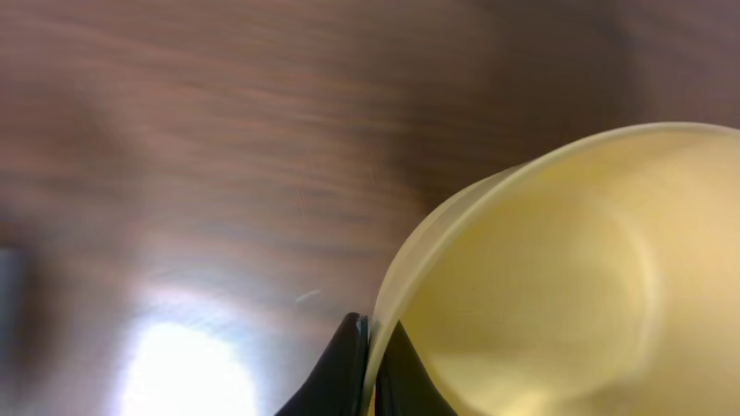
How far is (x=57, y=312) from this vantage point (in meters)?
0.177

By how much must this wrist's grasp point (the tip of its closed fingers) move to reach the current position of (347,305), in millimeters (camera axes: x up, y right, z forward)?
(-16, -10, 96)

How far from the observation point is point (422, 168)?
19.2cm

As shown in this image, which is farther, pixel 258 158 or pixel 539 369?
pixel 258 158

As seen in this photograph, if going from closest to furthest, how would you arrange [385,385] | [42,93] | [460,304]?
[385,385] < [460,304] < [42,93]

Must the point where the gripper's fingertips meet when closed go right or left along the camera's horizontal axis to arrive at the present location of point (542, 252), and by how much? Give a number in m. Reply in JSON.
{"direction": "right", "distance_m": 0.059}

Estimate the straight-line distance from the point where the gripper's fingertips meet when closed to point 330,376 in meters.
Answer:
0.034

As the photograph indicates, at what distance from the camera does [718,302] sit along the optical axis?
12.0 centimetres

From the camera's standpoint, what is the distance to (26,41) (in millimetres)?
170

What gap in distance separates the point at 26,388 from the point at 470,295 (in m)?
0.211

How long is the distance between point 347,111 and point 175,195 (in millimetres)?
93

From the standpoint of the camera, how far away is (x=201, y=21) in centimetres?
17.7

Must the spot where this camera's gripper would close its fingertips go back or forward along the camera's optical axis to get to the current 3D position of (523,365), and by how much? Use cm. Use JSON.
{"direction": "forward", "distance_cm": 3.5}

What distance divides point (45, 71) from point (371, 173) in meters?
0.159

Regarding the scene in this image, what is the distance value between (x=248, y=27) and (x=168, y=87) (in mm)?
48

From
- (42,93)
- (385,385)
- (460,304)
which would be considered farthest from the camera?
(42,93)

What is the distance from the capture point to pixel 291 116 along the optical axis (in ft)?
0.603

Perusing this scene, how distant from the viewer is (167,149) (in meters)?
0.179

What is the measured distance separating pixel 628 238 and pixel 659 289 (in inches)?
0.85

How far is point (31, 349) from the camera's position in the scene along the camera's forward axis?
17.7cm

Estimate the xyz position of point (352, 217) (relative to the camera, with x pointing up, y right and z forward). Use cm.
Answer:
(-0.6, -0.7, 18.9)

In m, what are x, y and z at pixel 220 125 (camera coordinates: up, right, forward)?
(0.039, -0.071, 0.181)

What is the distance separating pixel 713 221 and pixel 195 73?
0.692 ft

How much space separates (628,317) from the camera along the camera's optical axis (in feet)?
0.433

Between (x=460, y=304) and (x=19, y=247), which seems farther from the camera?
(x=19, y=247)

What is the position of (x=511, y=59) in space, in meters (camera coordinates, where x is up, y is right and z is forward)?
(0.076, 0.075, 0.194)

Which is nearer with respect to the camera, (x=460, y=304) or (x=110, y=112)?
(x=460, y=304)
